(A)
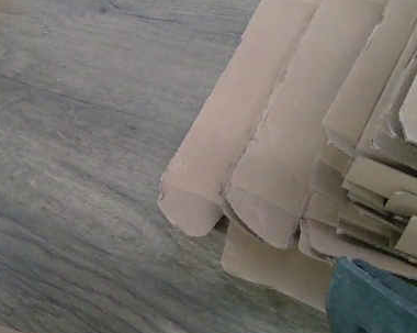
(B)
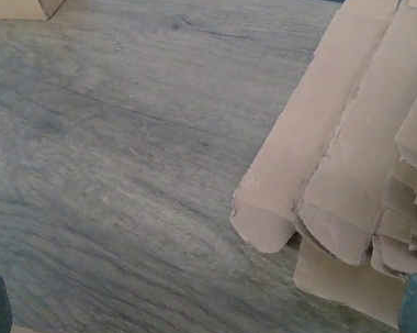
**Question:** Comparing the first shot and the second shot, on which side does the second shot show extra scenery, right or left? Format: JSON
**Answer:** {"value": "left"}

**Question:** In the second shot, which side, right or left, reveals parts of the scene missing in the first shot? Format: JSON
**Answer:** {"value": "left"}

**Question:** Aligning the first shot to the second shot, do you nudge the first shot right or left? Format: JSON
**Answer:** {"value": "right"}

